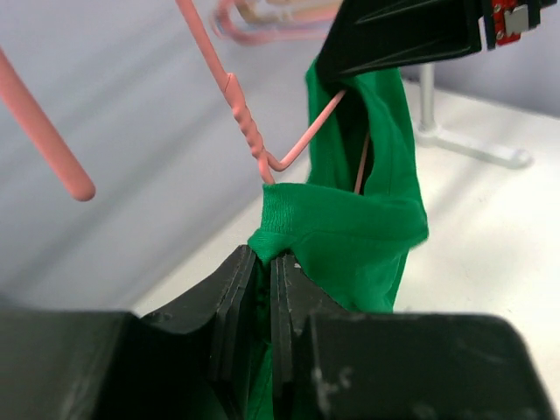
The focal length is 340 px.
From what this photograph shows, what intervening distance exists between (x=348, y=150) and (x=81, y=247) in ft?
1.726

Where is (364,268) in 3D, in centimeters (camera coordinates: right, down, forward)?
(4.5, 2.7, 17.7)

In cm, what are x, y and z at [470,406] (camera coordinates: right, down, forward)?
(1.7, 1.6, 2.9)

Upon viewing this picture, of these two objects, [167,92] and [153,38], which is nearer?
[153,38]

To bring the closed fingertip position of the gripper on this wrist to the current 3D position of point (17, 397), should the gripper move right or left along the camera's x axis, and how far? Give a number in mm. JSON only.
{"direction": "left", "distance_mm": 17}

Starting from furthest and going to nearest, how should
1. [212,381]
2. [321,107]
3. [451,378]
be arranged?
[321,107] → [212,381] → [451,378]

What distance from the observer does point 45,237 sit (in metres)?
0.528

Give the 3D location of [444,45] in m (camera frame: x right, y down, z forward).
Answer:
(0.070, -0.071, 0.141)

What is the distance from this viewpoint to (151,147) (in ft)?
1.886

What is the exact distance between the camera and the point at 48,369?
31 mm

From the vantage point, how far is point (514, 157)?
23.62 inches

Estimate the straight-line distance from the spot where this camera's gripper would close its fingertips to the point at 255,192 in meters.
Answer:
0.622

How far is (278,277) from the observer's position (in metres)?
0.106

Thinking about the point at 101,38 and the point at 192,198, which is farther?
the point at 192,198

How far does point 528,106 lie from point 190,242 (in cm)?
77.1

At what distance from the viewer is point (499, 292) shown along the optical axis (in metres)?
0.486

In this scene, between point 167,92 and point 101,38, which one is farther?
point 167,92

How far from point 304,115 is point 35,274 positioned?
59.2 centimetres

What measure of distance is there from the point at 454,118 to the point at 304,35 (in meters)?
0.363

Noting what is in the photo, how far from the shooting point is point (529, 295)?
1.549 feet

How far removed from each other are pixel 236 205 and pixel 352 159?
0.554m

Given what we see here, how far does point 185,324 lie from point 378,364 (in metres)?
0.044

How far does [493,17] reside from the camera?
0.420 ft

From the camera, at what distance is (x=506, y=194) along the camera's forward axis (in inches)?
22.80

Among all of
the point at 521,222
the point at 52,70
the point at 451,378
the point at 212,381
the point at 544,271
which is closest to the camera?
the point at 451,378

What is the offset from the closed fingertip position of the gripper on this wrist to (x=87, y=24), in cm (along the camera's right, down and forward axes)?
(-23.9, -26.5, 28.8)

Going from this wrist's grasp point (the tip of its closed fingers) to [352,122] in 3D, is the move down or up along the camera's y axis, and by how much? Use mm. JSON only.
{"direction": "up", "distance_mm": 75}
